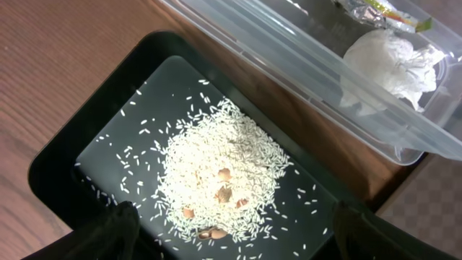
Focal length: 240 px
Query: What forward advance puts the fingertips level with the black tray near (61, 170)? I need it in millimeters.
Result: It's 121 millimetres.
Query: Is the black tray near (61, 170) sitting left or right of the fingertips?
Result: The black tray near (61, 170)? left.
